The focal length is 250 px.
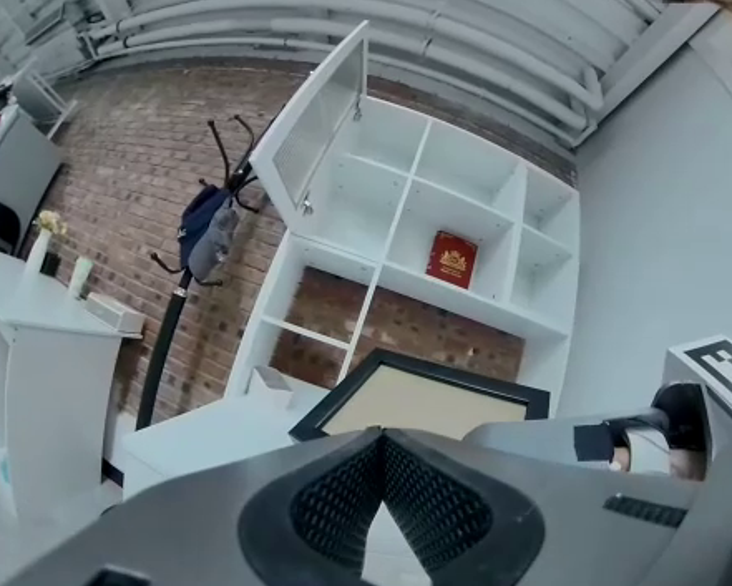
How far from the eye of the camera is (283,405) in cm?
68.2

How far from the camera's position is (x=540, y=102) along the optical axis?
106.7 centimetres

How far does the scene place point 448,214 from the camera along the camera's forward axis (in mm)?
932

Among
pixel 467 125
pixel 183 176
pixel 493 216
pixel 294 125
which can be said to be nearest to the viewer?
pixel 294 125

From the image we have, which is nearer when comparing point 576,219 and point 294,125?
point 294,125

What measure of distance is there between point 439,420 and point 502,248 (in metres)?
0.880

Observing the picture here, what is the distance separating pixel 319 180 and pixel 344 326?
21.99 inches

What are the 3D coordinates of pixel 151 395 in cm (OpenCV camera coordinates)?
(-73.8, 33.7, 67.2)

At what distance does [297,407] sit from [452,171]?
3.837 ft

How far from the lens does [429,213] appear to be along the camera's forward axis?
968mm

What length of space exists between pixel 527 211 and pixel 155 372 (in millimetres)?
1735

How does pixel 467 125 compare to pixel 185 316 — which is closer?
pixel 185 316

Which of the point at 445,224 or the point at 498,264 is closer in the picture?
the point at 498,264

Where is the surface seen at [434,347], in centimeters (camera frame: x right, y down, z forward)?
(28.9, 23.1, 102.2)

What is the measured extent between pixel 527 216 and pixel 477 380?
1.287m

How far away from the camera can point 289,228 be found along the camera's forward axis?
72.2cm

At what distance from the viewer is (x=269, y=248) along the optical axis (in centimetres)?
106.2

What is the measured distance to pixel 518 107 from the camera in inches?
46.80

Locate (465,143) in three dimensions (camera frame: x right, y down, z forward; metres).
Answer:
(0.406, -0.630, 0.928)

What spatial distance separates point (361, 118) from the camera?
0.982 metres

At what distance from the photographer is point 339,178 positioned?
95.0cm

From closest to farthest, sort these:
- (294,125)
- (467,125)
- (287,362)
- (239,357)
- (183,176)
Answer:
1. (294,125)
2. (239,357)
3. (287,362)
4. (183,176)
5. (467,125)

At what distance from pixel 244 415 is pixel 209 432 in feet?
0.468
